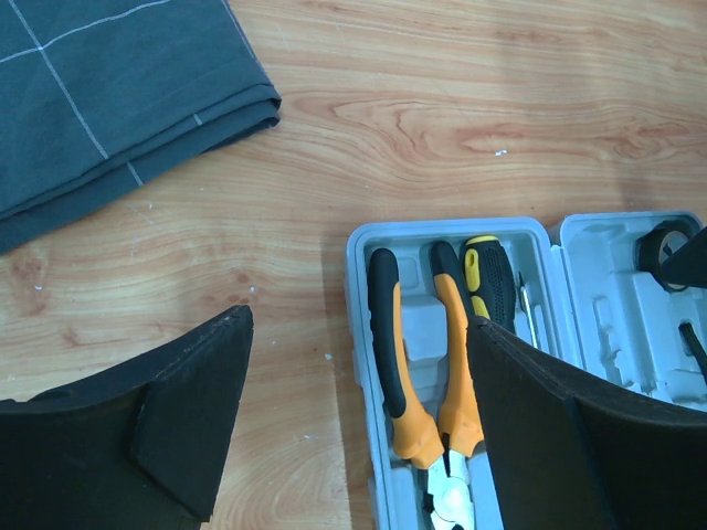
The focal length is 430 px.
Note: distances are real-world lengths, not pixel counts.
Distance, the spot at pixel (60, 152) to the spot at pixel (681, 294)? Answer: 14.1 inches
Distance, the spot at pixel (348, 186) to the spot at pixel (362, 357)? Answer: 3.8 inches
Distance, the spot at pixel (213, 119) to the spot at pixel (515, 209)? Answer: 7.2 inches
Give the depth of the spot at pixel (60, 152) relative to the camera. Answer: 6.9 inches
